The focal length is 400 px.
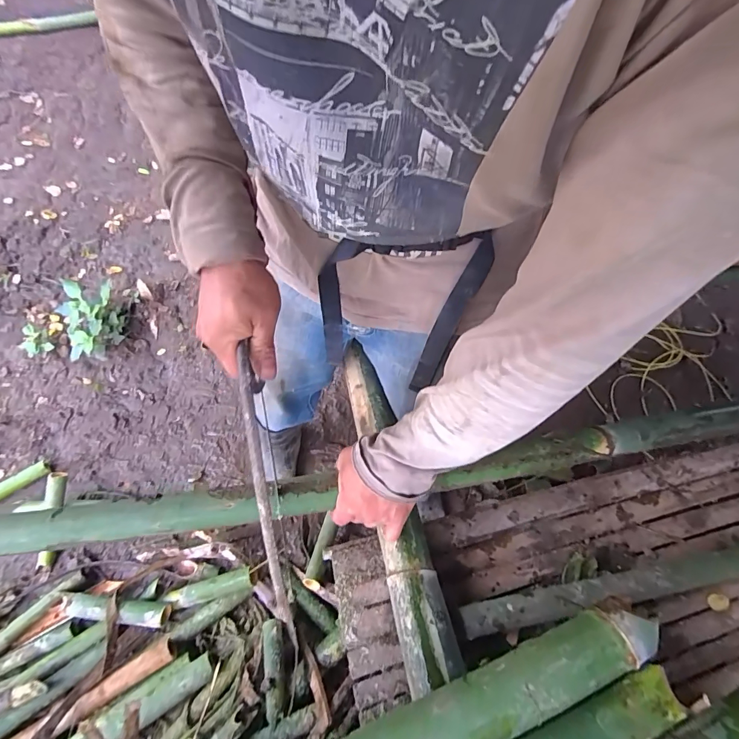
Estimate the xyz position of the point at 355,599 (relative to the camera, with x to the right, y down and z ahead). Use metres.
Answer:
(-0.017, 0.293, 0.508)

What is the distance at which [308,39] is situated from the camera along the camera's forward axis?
21.5cm

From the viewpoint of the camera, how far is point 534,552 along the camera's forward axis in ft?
1.808

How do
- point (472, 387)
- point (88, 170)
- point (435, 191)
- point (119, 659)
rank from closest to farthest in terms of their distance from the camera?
point (435, 191)
point (472, 387)
point (119, 659)
point (88, 170)

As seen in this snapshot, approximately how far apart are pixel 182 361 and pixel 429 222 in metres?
1.167

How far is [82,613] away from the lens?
0.843 meters

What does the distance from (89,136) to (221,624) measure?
180.0 centimetres

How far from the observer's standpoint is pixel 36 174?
1453mm

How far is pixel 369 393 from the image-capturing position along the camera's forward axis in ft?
2.082

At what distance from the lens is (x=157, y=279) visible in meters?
1.362

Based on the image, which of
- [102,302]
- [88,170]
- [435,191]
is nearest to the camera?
[435,191]

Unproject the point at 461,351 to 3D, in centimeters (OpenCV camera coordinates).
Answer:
(8.5, -1.6, 36.7)

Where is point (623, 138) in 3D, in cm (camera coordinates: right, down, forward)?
(11.2, -10.2, 17.6)

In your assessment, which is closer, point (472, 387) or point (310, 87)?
point (310, 87)

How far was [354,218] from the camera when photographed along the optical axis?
1.009 ft

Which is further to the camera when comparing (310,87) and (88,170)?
(88,170)

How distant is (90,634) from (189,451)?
44.8 cm

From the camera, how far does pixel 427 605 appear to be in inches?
17.77

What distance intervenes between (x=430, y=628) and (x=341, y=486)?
7.11 inches

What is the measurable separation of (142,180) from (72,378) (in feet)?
2.797

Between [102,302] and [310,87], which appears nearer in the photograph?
[310,87]

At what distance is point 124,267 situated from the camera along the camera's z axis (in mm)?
1371

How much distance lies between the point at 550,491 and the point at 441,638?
28.0cm
